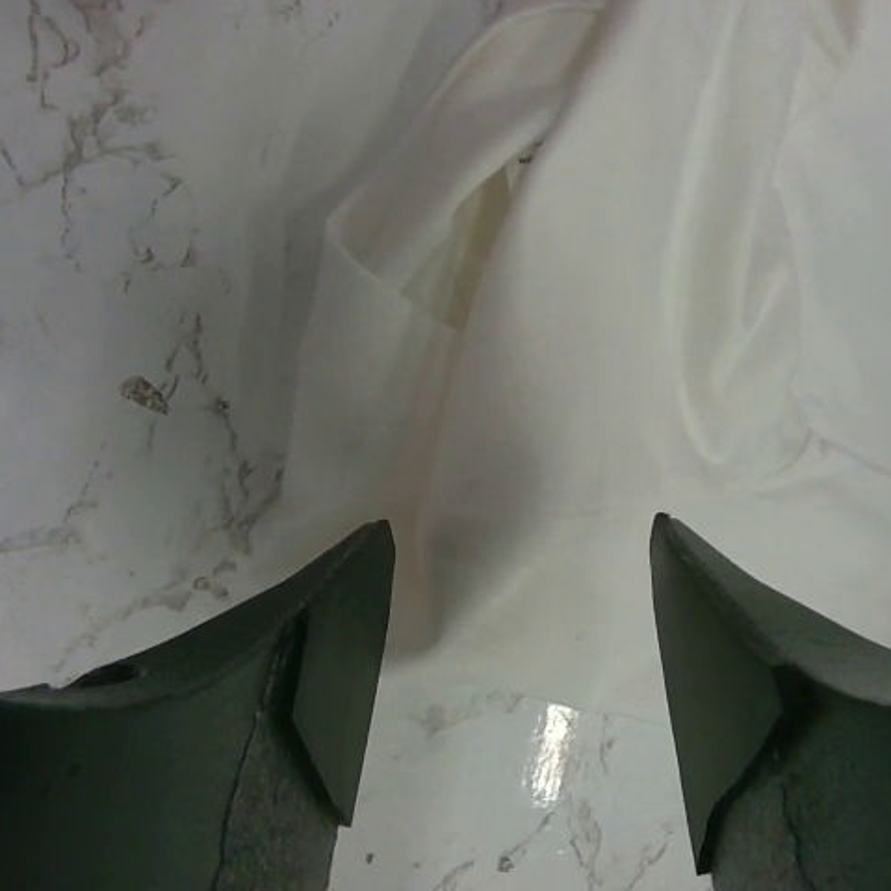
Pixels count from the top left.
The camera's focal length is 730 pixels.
Query: How far off is the white fabric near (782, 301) from the hand's fingertips? Roughly is fine. Reply in plain English.
Result: It measures 6 inches.
